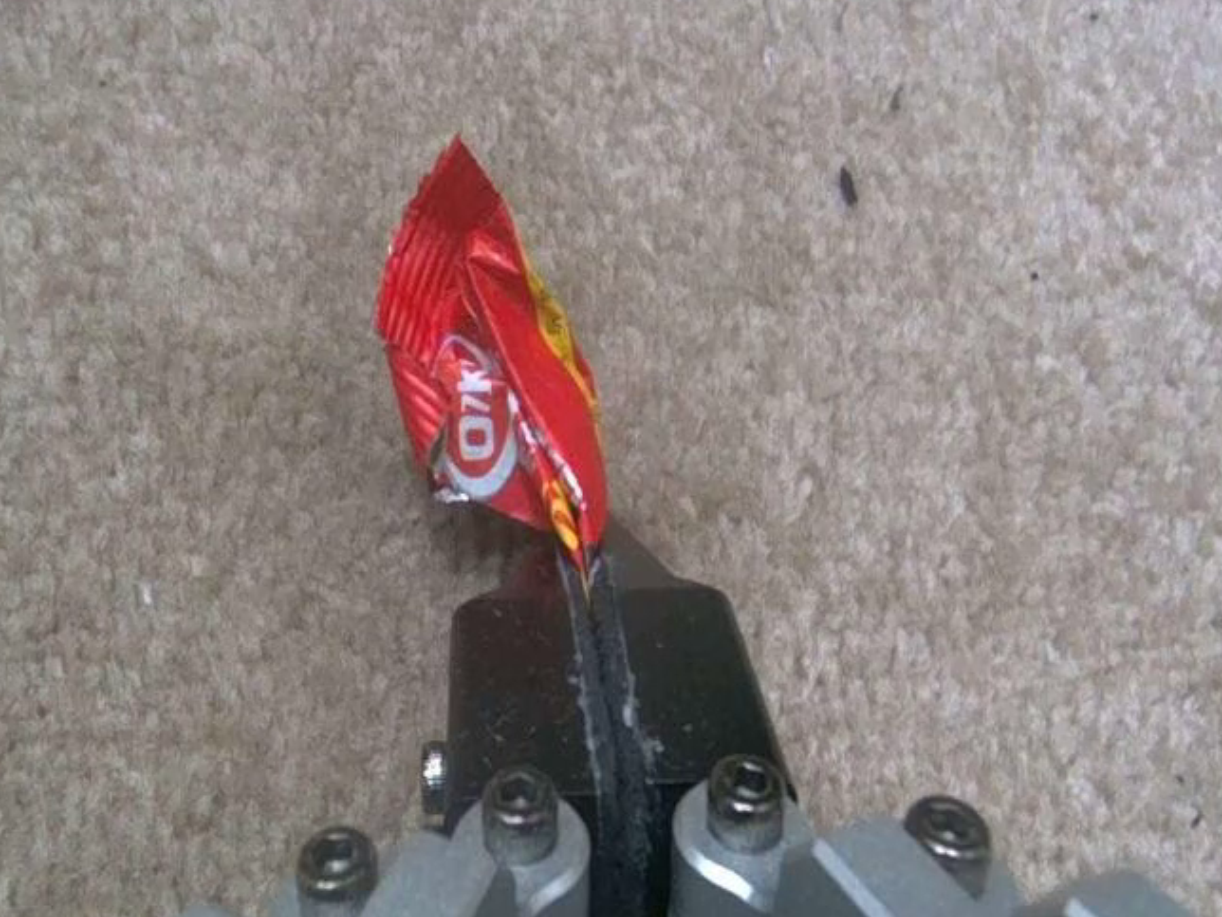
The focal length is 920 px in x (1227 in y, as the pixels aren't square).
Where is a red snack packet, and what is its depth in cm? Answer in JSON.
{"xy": [488, 369], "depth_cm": 11.6}
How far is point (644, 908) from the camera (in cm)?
10.0
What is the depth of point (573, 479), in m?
0.115
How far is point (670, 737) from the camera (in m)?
0.099
